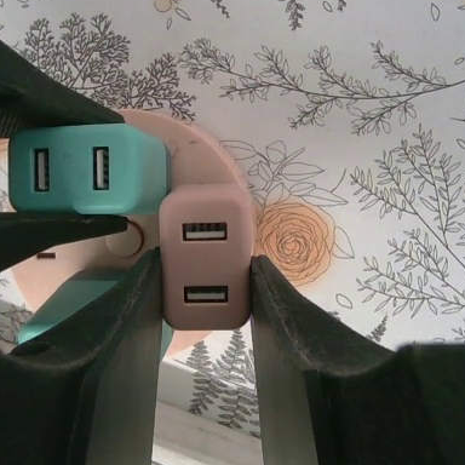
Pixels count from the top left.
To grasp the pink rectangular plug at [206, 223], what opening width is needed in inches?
1.0 in
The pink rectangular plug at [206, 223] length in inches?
1.6 in
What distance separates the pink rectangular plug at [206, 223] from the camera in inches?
5.2 in
